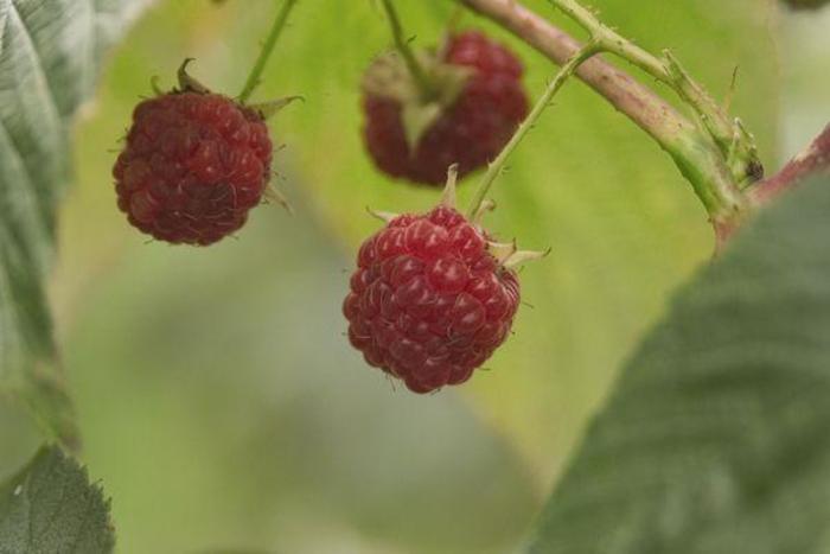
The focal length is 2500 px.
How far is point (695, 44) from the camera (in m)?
0.294
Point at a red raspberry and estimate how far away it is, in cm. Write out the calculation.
Position in the image: (431, 300)
Endpoints: (421, 390), (438, 208)
Apparent span = sqrt((438 - 421)^2 + (390 - 208)^2) = 183 px
True span: about 1.7 cm
Distance = focal length * true span / apparent span = 2500 * 1.7 / 183 = 23.2 cm
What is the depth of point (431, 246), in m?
0.236
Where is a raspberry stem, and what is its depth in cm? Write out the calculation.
Position in the image: (529, 123)
Endpoints: (467, 216), (588, 43)
Apparent span = sqrt((588 - 467)^2 + (216 - 43)^2) = 211 px
True span: about 1.9 cm
Distance = focal length * true span / apparent span = 2500 * 1.9 / 211 = 22.5 cm
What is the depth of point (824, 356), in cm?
15.8
